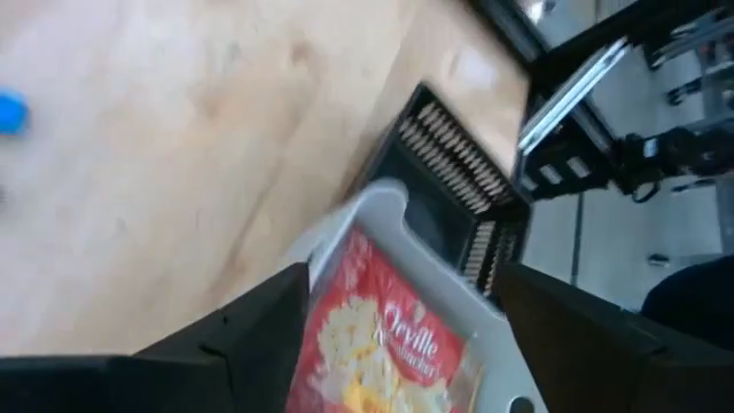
The vertical direction in the image that takes the gripper away from the popcorn packet at (379, 343) is up.
Vertical direction of the grey bin at (384, 207) from the popcorn packet at (379, 343) in the frame: up
